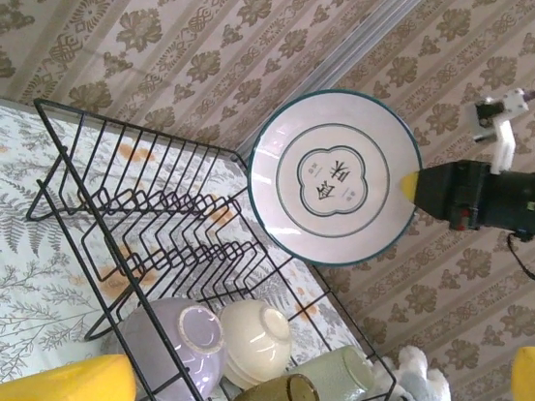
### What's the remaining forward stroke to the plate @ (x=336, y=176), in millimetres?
360

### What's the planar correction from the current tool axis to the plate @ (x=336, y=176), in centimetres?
right 2.4, down 6.5

